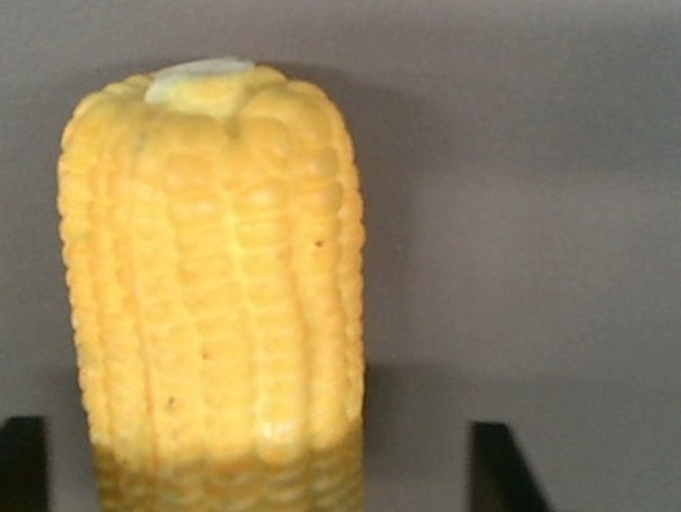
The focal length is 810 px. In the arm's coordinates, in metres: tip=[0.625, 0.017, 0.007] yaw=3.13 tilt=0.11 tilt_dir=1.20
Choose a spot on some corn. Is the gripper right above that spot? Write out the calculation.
Corn: at (209, 182)
Spot straight below the gripper: (265, 448)
Offset right in the image ≈ -0.004 m
Offset up in the image ≈ 0.064 m
Image right, in the arm's axes = (cos(yaw), sin(yaw)) = (cos(3.13), sin(3.13)) = (-1.000, 0.012)
Image up, in the arm's axes = (-sin(yaw), cos(yaw)) = (-0.012, -1.000)
Move = offset right * image right + offset up * image up = -0.004 * (-1.000, 0.012) + 0.064 * (-0.012, -1.000) = (0.003, -0.064) m
New position = tip + move = (0.625, 0.017) + (0.003, -0.064) = (0.628, -0.047) m
Distance to move = sqrt(0.003^2 + (-0.064)^2) = 0.064 m
Lined up (within 0.02 m)? 0.064 >= 0.02, so no
